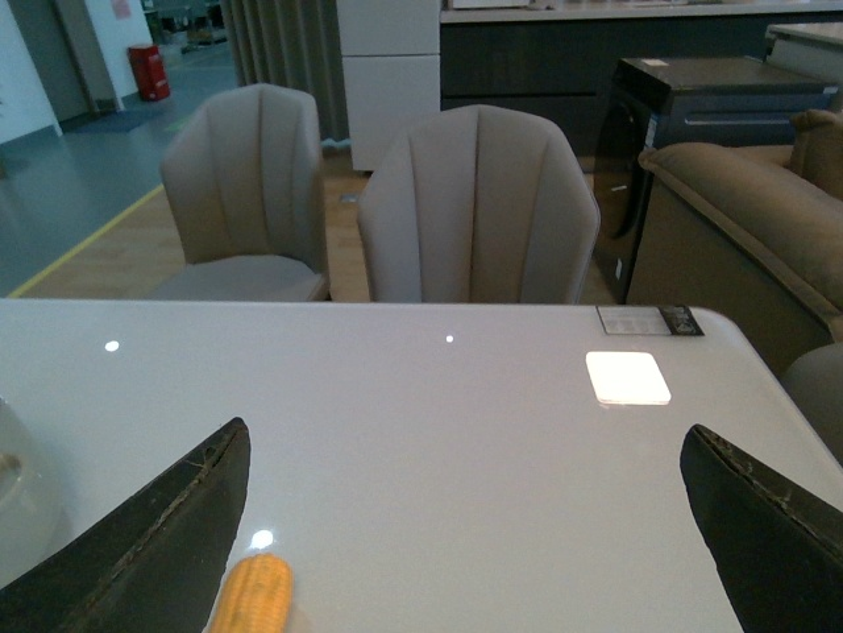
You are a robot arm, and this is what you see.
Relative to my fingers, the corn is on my left.
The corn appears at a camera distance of 0.367 metres.
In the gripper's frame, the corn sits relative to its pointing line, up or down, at 0.287 metres down.
